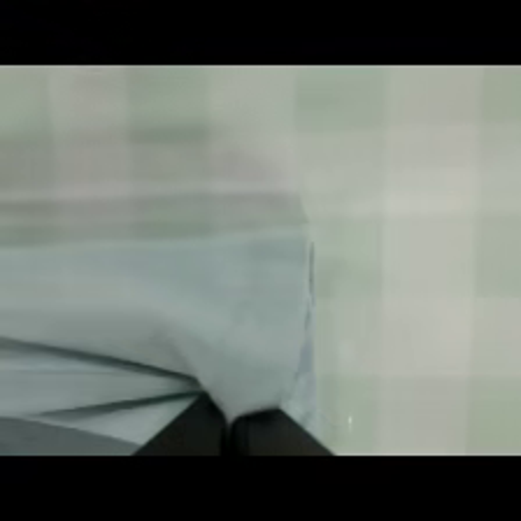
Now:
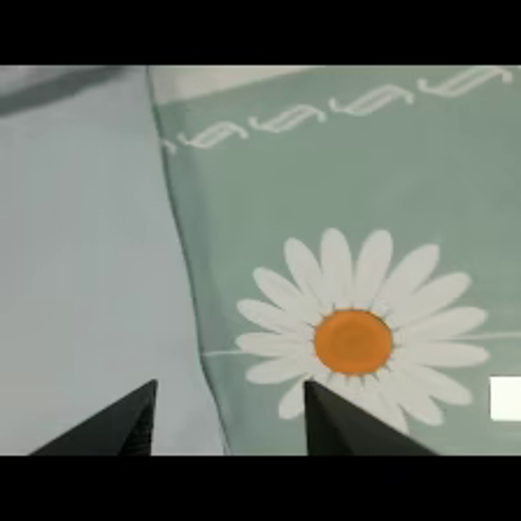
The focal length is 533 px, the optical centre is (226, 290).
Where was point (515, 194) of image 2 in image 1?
out of view
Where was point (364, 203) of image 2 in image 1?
out of view
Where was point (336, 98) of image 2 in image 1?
out of view
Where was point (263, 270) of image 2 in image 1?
out of view
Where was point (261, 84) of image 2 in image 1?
out of view
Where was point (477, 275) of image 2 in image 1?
out of view
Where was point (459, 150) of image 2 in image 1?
out of view
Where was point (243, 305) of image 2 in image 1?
out of view
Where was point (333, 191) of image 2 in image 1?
out of view
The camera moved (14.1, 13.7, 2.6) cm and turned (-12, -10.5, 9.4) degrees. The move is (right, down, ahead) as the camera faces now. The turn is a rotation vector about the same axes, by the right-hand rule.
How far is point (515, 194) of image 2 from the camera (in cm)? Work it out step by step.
Match in image 1: out of view, so can't triangulate
Depth by eye ≈ 21.9 cm
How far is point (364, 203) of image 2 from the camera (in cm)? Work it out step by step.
Match in image 1: out of view, so can't triangulate
Depth by eye ≈ 23.8 cm
